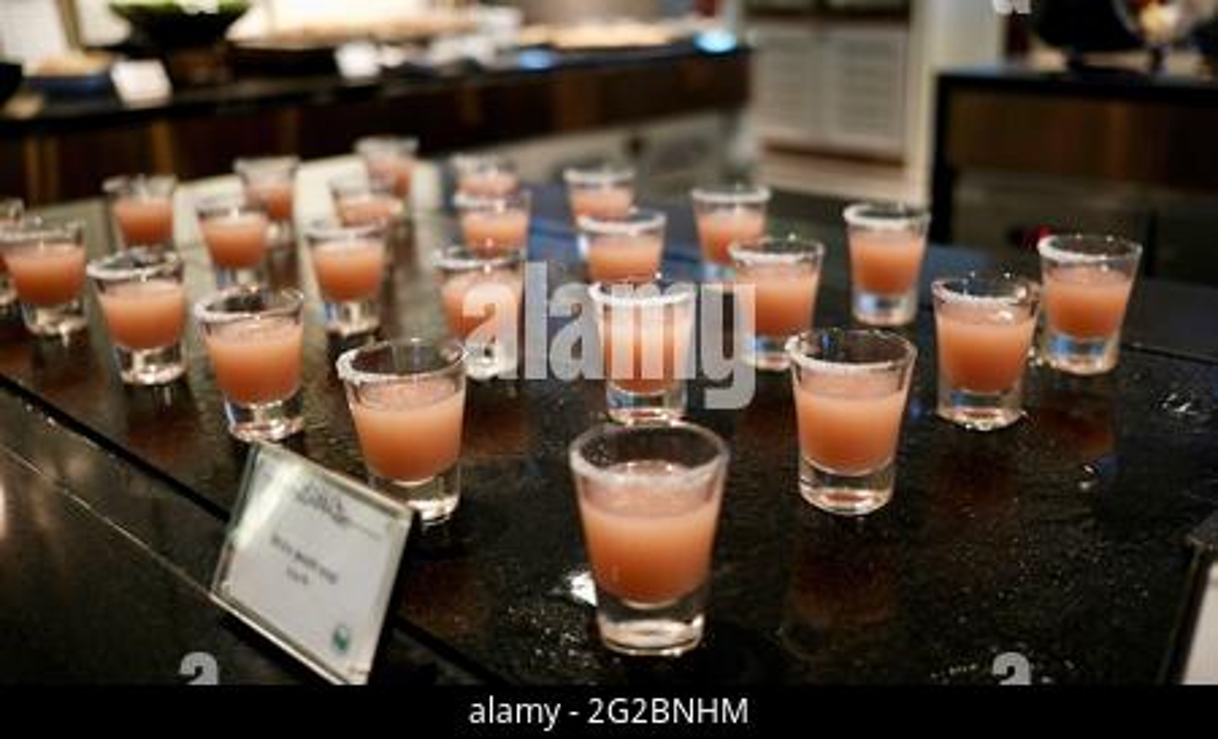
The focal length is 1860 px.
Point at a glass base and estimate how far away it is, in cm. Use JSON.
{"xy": [650, 623], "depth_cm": 55.7}
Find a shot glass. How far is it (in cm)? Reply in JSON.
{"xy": [650, 531], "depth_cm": 55.2}
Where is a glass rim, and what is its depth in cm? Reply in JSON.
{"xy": [642, 431], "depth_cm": 58.9}
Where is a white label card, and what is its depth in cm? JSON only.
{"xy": [312, 561], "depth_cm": 56.5}
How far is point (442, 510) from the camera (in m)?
0.648
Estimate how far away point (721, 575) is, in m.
0.593
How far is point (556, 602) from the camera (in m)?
0.583
